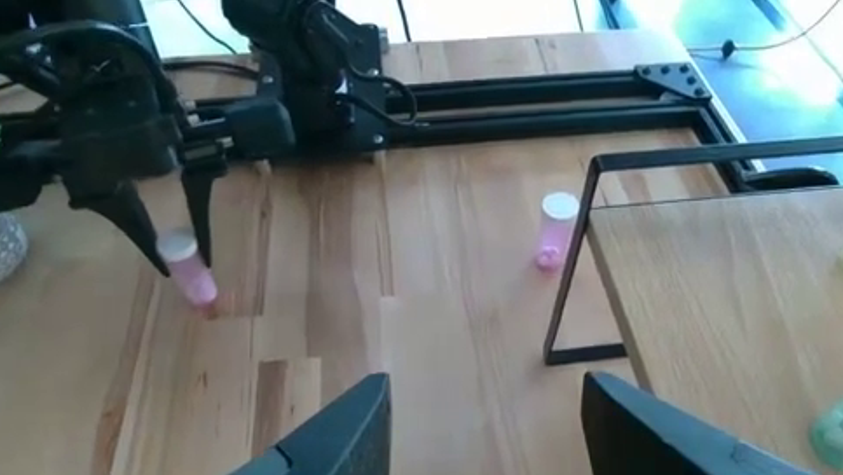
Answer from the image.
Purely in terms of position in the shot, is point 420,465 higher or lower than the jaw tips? Lower.
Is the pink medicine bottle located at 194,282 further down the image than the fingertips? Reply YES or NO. NO.
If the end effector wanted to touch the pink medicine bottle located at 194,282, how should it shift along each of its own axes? Left: 19.0 cm, down: 7.6 cm and forward: 28.8 cm.
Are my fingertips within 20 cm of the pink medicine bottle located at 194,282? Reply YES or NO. NO.
